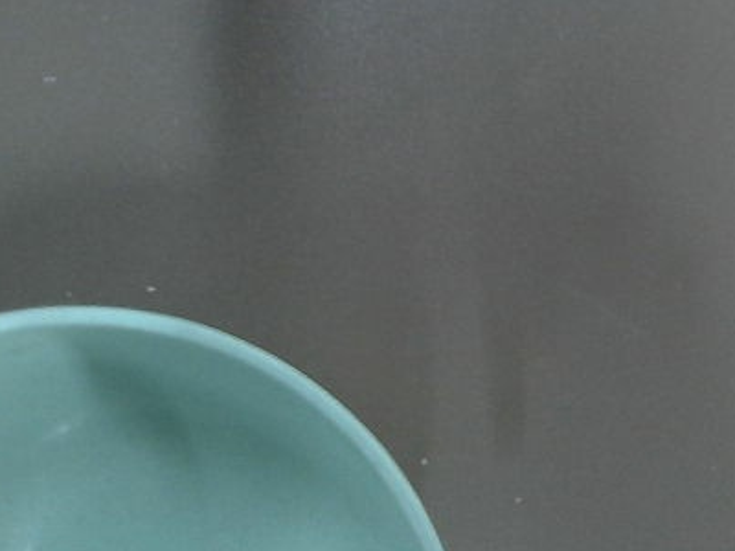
estimated 3D distance, the close pale mint-green round bowl @ (120, 511) to the spot at (76, 526) = 10 millimetres
the close pale mint-green round bowl @ (120, 511) distance from lens = 201 millimetres
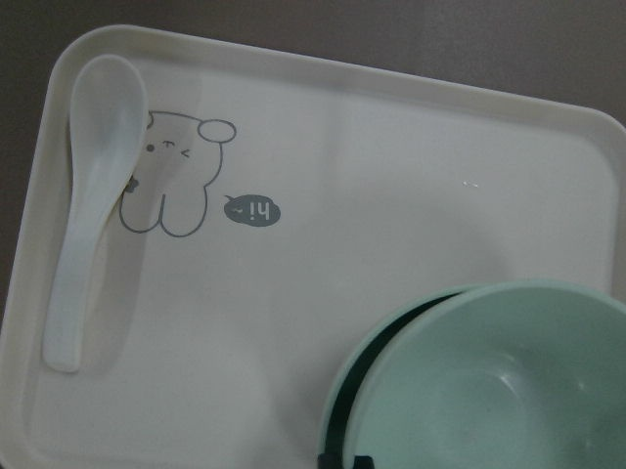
estimated 3D distance, the cream tray @ (392, 196) to the green bowl @ (499, 381) = 102 millimetres
the cream tray @ (392, 196) distance from lens = 240 millimetres
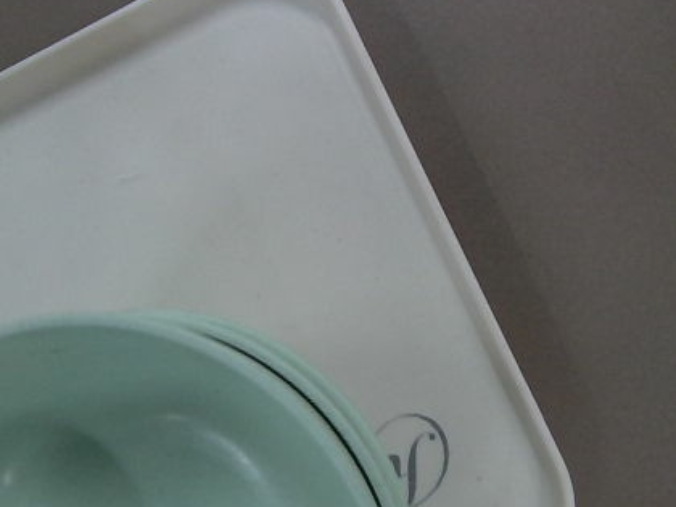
estimated 3D distance, the spot at (646, 73) to the top bowl @ (111, 498) = 206 millimetres
the top bowl @ (111, 498) distance from lens = 218 millimetres
